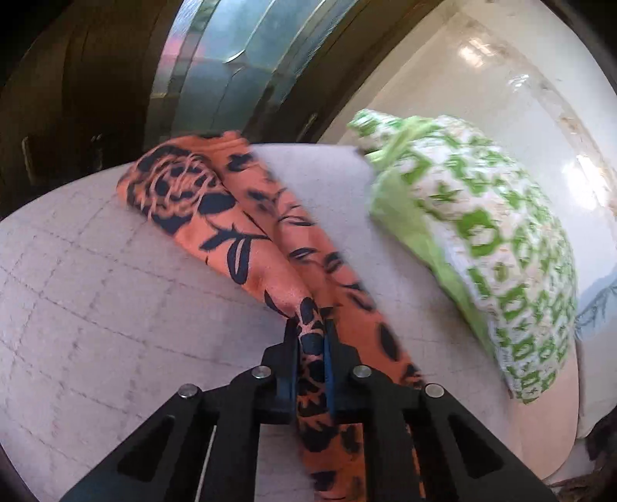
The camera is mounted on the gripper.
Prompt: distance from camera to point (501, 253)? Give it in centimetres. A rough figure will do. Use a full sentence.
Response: The distance between the lens and point (501, 253) is 16 centimetres.

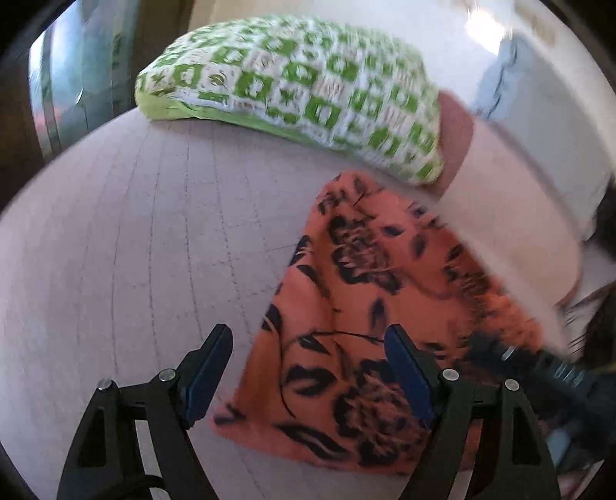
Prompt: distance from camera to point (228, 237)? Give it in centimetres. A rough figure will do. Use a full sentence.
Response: The distance between the lens and point (228, 237) is 20 centimetres.

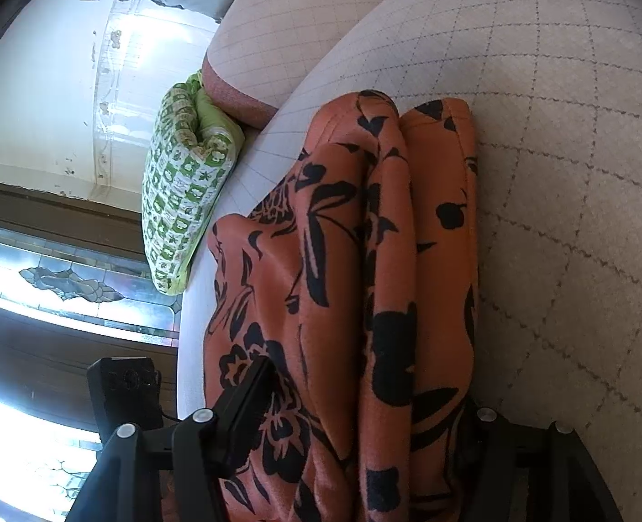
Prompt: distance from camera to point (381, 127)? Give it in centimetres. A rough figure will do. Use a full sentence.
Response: The distance between the lens and point (381, 127) is 10 centimetres.

